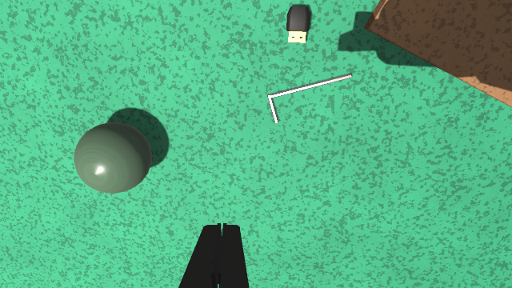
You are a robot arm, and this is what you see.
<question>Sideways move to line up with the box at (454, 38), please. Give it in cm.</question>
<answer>right by 16.0 cm</answer>
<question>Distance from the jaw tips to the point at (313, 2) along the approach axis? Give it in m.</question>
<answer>0.201 m</answer>
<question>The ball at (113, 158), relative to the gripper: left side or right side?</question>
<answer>left</answer>
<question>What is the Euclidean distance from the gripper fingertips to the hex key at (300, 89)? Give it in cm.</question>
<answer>19.8 cm</answer>
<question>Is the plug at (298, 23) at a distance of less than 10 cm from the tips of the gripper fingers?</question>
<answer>no</answer>
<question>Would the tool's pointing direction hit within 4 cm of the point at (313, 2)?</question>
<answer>no</answer>
